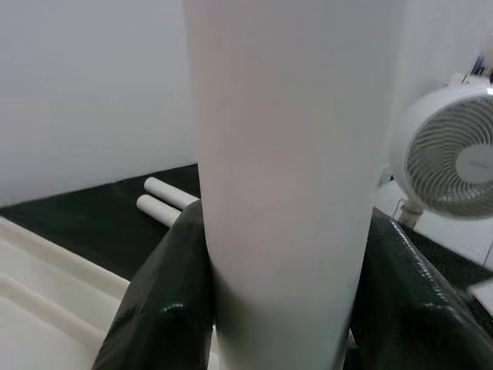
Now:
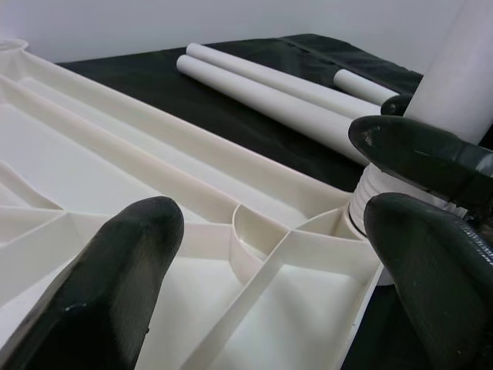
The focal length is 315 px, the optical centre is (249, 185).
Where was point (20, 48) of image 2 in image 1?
out of view
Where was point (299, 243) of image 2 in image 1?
out of view
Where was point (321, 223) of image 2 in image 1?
out of view
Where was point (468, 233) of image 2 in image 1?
on the gripper
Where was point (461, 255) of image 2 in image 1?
on the gripper
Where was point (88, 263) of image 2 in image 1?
on the gripper
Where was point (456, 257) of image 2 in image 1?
on the gripper
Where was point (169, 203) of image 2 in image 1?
on the gripper
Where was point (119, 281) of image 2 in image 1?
on the gripper
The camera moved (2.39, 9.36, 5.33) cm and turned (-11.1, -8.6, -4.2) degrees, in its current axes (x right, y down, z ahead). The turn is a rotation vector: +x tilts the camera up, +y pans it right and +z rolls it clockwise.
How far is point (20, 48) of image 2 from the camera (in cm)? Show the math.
Match in image 1: out of view, so can't triangulate
Estimated depth ≈ 35.0 cm
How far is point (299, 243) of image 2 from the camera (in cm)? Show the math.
Match in image 1: out of view, so can't triangulate
Estimated depth ≈ 17.4 cm
